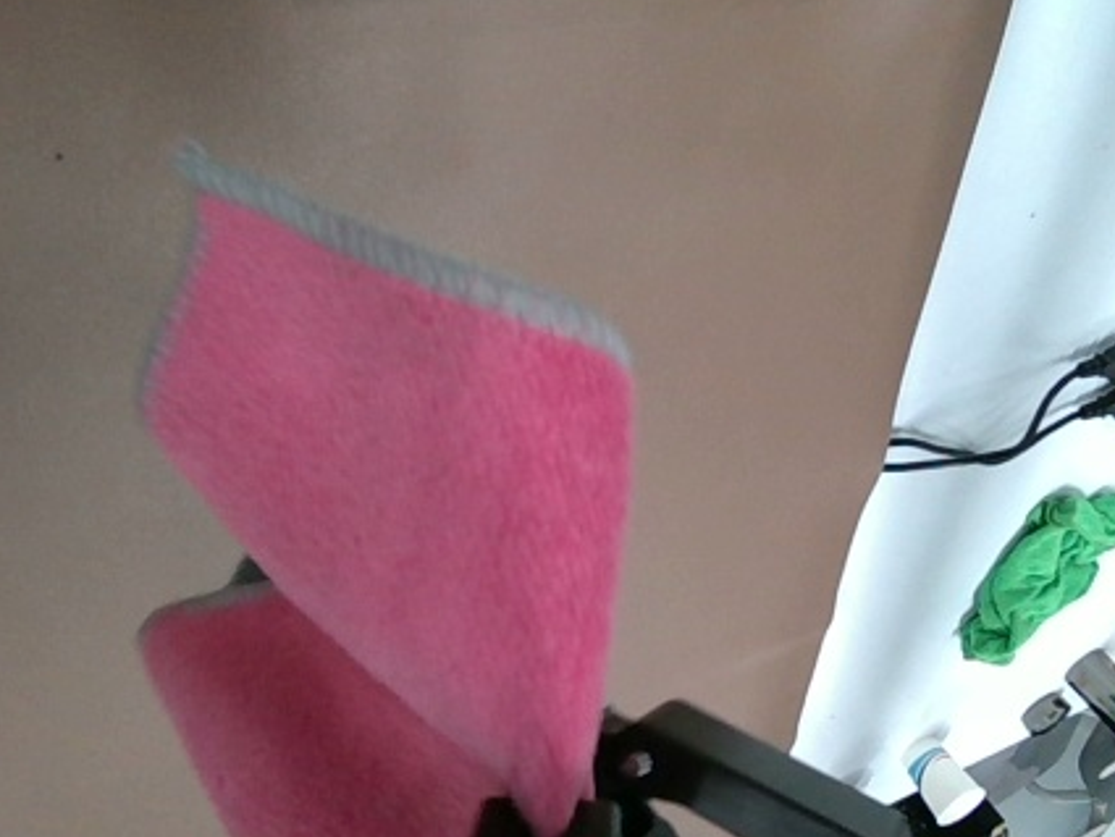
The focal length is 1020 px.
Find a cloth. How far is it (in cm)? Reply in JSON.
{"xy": [1053, 562], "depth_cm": 97.9}
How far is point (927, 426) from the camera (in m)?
0.735
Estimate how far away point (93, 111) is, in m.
0.342
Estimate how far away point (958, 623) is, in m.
1.020
